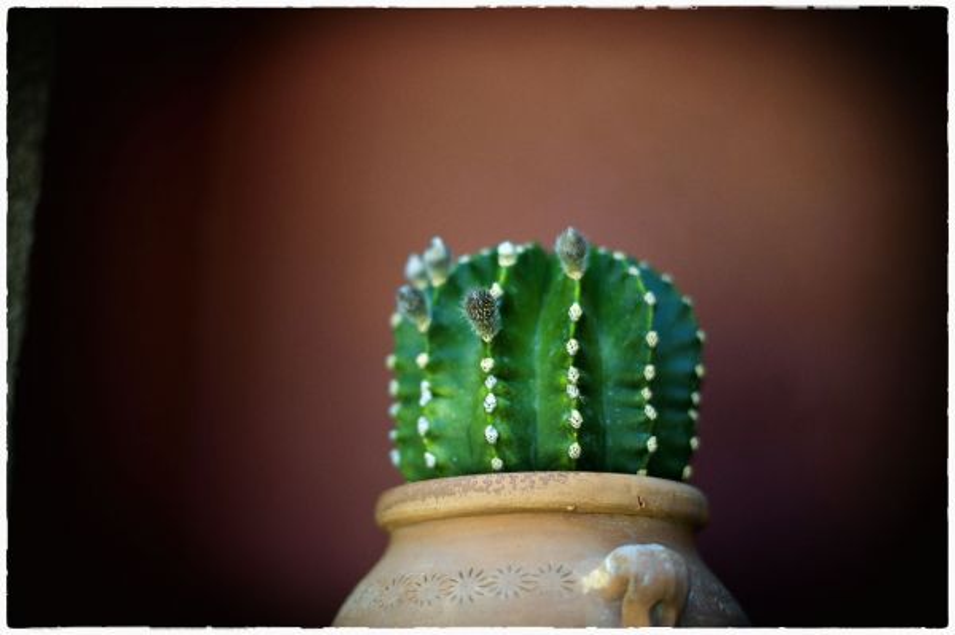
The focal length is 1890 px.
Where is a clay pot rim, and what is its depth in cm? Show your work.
Pixel: (543, 497)
Endpoints: (378, 500), (702, 497)
Span in pixels = √((702 - 378)² + (500 - 497)²) = 324 px
Real span ≈ 12.4 cm
Distance from the camera = focal length · real span / span in pixels = 1890 · 12.4 / 324 = 72.3 cm
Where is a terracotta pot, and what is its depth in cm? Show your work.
Pixel: (541, 556)
Endpoints: (382, 556), (697, 556)
Span in pixels = 697 - 382 = 315 px
Real span ≈ 11.9 cm
Distance from the camera = focal length · real span / span in pixels = 1890 · 11.9 / 315 = 71.4 cm
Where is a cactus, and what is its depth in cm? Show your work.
Pixel: (541, 363)
Endpoints: (389, 357), (701, 373)
Span in pixels = √((701 - 389)² + (373 - 357)²) = 312 px
Real span ≈ 12.3 cm
Distance from the camera = focal length · real span / span in pixels = 1890 · 12.3 / 312 = 74.5 cm
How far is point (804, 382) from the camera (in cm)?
96.4
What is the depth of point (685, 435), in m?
0.762
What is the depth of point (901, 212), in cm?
97.4
